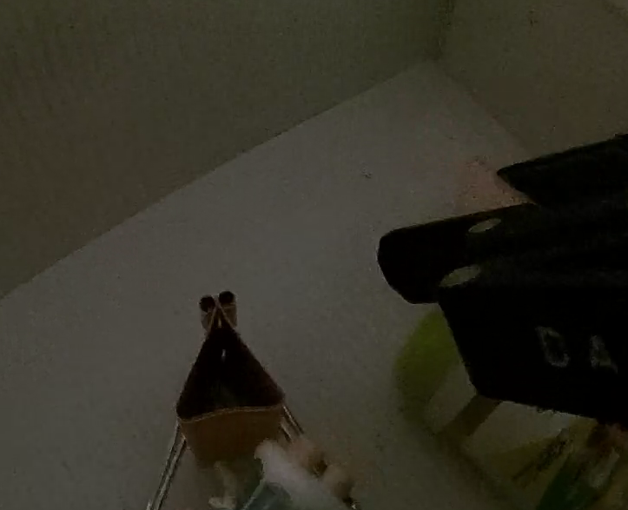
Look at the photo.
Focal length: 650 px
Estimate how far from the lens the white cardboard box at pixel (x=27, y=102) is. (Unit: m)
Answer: approximately 0.156 m
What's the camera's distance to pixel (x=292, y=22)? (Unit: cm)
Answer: approximately 20.1 cm
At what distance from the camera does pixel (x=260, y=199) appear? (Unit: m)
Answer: approximately 0.222 m
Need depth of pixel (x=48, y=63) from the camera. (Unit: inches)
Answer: approximately 6.0 in
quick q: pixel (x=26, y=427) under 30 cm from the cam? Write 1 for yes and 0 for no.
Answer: 1
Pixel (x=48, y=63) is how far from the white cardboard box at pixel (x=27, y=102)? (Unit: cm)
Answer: approximately 1.2 cm
